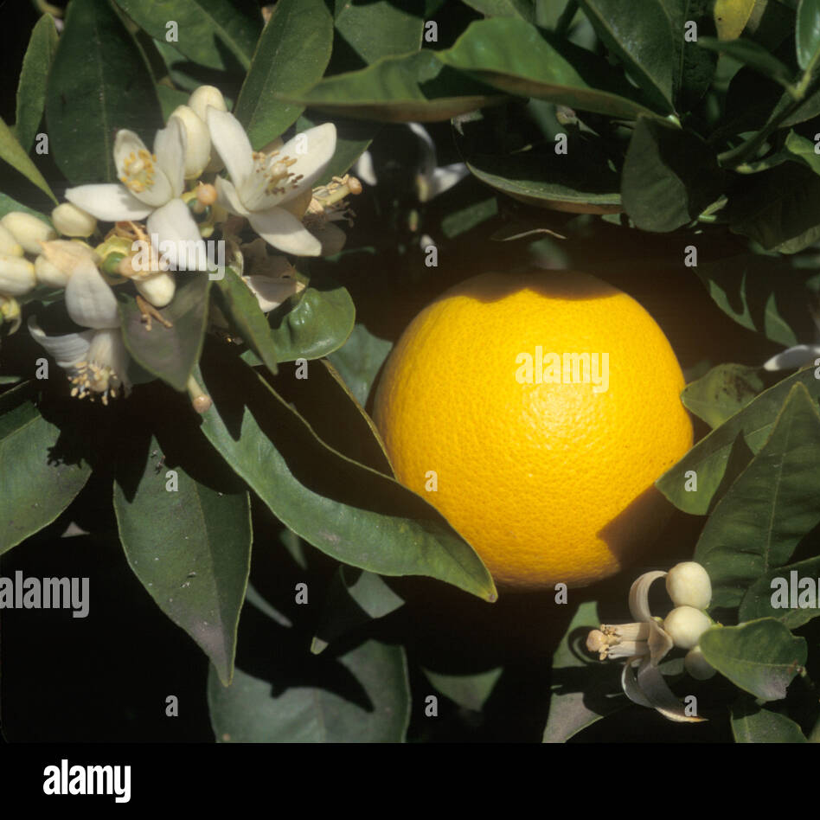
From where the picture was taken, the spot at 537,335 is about 30 cm away.
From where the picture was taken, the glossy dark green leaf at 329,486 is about 29 cm away.
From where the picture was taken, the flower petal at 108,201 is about 27 cm away.
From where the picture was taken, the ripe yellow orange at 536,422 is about 30 cm away.
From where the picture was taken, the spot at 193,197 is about 27 cm away.
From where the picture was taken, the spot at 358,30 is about 30 cm away.
